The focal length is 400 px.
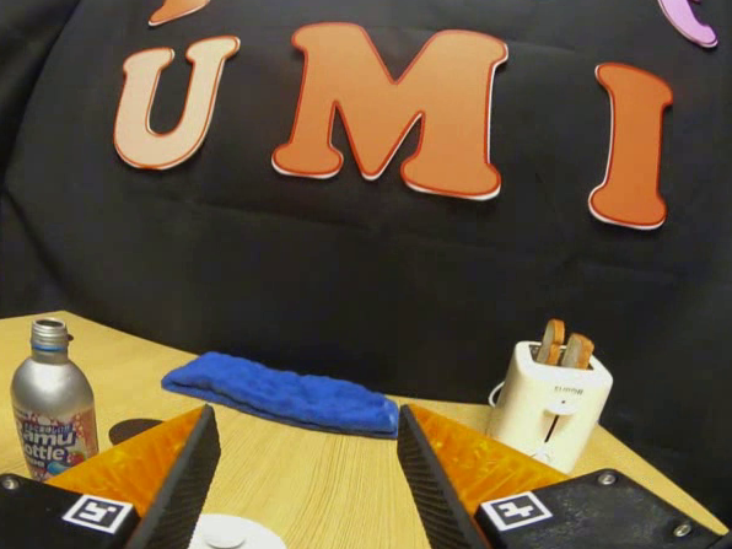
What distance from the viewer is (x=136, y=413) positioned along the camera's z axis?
42.7 centimetres

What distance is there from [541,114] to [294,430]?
0.637m

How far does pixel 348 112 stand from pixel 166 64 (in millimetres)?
443

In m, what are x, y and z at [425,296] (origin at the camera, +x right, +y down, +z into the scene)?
(0.095, 0.040, 0.616)

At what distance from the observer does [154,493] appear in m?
0.080

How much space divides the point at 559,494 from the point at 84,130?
1.013 m

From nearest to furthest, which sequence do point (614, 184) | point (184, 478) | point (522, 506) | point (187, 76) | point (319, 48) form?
point (522, 506)
point (184, 478)
point (614, 184)
point (319, 48)
point (187, 76)

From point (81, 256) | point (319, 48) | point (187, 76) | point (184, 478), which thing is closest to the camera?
point (184, 478)

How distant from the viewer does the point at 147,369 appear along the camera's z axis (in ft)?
1.874

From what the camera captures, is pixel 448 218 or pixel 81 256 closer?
pixel 448 218

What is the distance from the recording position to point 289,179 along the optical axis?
2.051 ft

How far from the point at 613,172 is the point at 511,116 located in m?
0.192

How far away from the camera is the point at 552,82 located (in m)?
0.508

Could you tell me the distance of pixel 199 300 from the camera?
68.6cm

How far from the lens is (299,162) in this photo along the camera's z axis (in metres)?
0.616

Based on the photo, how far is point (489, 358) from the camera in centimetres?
61.8

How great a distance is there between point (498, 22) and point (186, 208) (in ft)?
2.240

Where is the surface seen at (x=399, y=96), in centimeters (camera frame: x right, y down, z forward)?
(6.3, -31.6, 56.4)

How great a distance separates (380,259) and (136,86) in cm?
66.5

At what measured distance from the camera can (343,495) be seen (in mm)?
364

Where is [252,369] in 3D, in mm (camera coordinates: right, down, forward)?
(-182, 181, 614)

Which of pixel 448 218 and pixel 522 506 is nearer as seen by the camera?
pixel 522 506

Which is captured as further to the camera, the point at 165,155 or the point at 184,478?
the point at 165,155
